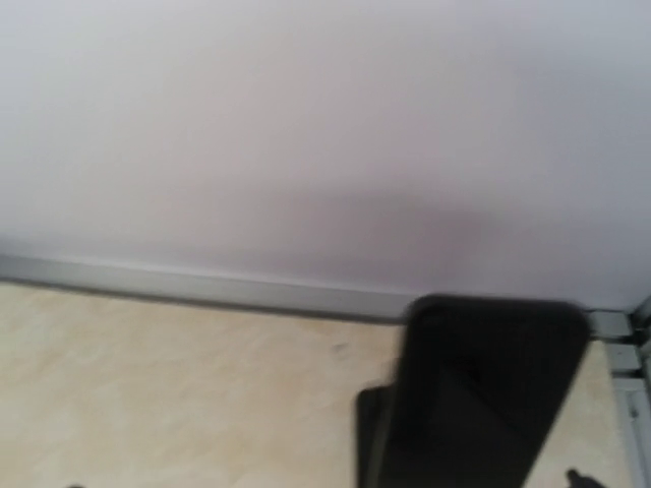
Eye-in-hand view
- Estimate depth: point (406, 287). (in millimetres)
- About 381 mm
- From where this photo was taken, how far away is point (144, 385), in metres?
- About 0.318 m
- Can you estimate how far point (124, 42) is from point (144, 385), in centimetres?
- About 20.8 cm
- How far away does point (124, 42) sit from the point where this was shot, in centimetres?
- About 23.0 cm
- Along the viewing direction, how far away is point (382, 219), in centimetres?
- About 32.2 cm
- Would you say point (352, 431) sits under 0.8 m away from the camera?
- Yes
